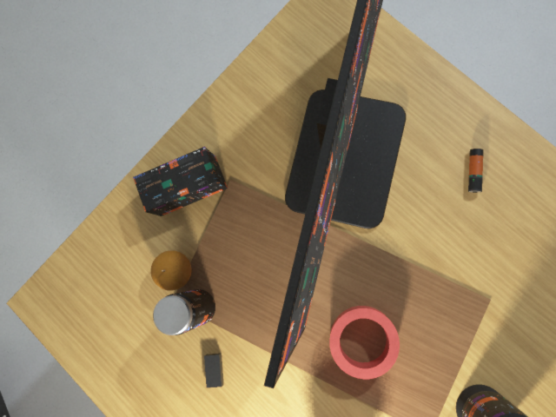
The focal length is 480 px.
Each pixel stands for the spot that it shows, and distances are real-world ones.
the spot at (190,241) / the spot at (409,27) distance:
1317mm
dist the box at (180,182) to the jar at (183,311):
213mm
3D distance between the spot at (205,173) and the block at (214,370):
328mm
line length the spot at (142,373) to the spot at (355,211):
460mm
far object the block at (214,370) vs the jar at (183,311):
The block
the box at (180,182) distance from lens:
783mm
closest to lens, the spot at (355,211) or the spot at (19,172):
The spot at (355,211)
